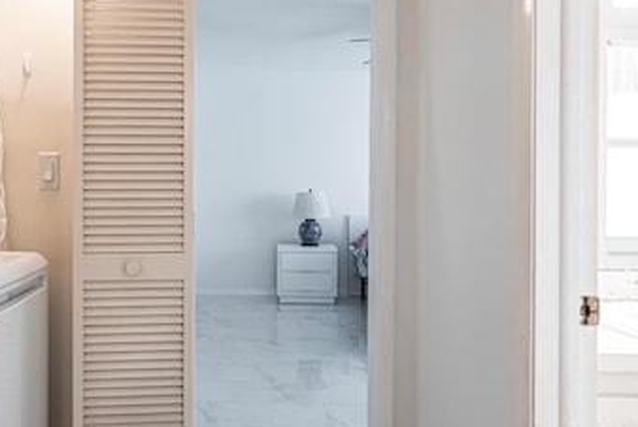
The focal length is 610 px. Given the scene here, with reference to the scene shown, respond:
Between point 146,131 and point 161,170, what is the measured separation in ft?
0.46

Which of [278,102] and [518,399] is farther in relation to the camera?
[278,102]

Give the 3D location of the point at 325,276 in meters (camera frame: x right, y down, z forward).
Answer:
(0.05, 0.67, 6.63)

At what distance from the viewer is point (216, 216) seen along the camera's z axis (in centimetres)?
689

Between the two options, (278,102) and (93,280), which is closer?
(93,280)

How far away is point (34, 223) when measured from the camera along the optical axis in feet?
6.99

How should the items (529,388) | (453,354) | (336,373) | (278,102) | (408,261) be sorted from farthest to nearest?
(278,102)
(336,373)
(408,261)
(453,354)
(529,388)

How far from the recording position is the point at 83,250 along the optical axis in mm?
1976

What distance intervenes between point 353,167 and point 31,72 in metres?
5.08

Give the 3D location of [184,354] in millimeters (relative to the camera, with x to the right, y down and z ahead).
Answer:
(-467, 481, 2075)

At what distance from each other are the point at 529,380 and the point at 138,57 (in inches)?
58.5

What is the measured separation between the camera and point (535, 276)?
4.40 ft

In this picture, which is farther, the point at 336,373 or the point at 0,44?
the point at 336,373

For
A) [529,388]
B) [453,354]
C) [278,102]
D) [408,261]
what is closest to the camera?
[529,388]

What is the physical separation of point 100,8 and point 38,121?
0.49 m

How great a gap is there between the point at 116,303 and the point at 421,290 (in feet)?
3.48

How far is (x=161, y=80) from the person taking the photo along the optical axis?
1994 mm

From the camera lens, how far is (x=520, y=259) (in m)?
1.39

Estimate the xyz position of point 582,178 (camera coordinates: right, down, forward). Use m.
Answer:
(0.54, -0.07, 1.35)

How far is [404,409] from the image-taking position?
2318 mm

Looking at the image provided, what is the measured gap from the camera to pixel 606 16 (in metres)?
2.24

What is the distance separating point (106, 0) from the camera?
1947mm

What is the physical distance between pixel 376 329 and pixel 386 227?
38 cm
